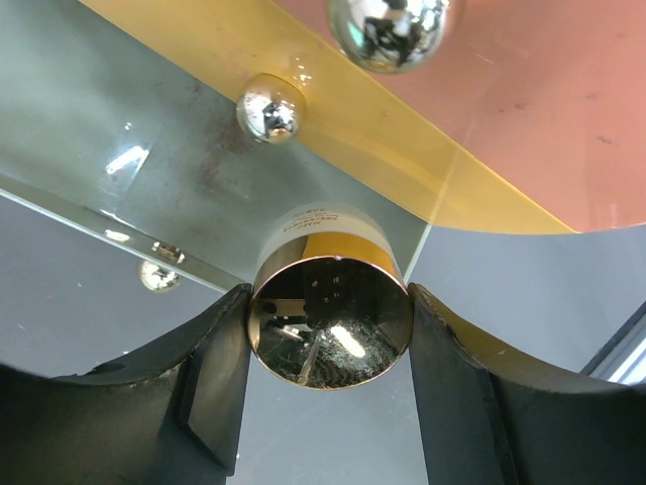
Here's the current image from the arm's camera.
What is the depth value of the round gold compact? 5.1 inches
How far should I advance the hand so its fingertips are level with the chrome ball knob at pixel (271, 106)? 1.2 inches
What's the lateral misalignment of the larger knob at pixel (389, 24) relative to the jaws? right by 0.3 inches
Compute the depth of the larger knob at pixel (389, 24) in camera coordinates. 2.4 inches
